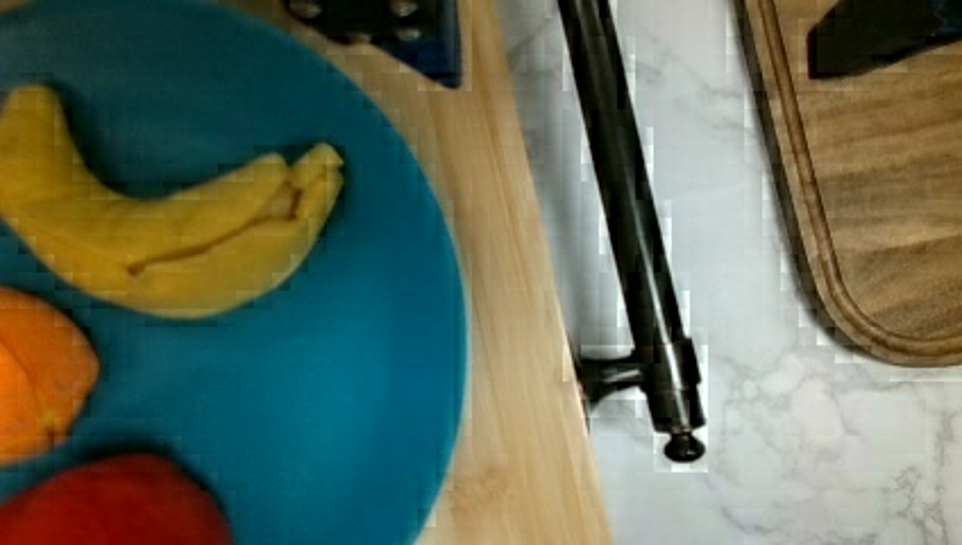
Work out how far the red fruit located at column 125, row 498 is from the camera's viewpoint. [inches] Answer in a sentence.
The depth is 8.0 inches.
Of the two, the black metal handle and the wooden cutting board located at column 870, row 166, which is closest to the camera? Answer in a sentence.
That's the black metal handle.
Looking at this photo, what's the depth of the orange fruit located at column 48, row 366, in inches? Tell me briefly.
8.6 inches from the camera.
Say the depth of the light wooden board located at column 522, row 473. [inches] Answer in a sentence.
It's 9.8 inches away.
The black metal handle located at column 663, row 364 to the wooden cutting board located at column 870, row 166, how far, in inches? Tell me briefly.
Best guess: 6.7 inches.
